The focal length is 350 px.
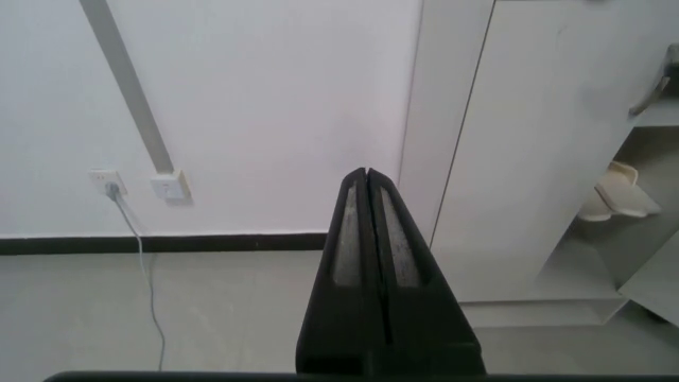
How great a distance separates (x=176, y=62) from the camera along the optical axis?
77.1 centimetres

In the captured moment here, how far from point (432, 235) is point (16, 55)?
972 mm

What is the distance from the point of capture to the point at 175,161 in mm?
949

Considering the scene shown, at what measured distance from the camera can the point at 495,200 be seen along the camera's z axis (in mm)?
646

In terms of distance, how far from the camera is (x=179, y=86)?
80.8 cm

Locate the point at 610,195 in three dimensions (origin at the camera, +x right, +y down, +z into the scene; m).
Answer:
(0.640, 0.000, 0.812)

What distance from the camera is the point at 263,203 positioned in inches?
41.96

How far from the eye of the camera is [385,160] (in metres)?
0.969

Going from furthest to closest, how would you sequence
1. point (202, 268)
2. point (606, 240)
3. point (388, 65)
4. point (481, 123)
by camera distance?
1. point (202, 268)
2. point (606, 240)
3. point (388, 65)
4. point (481, 123)

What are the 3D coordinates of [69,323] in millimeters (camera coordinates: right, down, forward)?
(-805, 381, 1028)

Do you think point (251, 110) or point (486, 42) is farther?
point (251, 110)

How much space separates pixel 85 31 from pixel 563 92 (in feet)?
2.971

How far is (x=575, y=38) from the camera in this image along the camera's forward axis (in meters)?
0.450

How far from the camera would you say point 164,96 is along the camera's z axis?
823 mm

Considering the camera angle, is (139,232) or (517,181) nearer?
(517,181)

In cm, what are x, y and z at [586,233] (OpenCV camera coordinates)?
(75.2, 11.7, 104.8)

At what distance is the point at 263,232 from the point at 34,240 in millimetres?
751

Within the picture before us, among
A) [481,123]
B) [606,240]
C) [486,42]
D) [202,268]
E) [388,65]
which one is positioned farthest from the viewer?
[202,268]

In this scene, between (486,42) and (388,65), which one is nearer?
(486,42)

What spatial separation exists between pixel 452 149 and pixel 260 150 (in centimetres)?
54.0

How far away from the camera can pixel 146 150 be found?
91.0 centimetres

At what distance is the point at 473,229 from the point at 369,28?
1.555 feet

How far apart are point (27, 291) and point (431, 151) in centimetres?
130.5
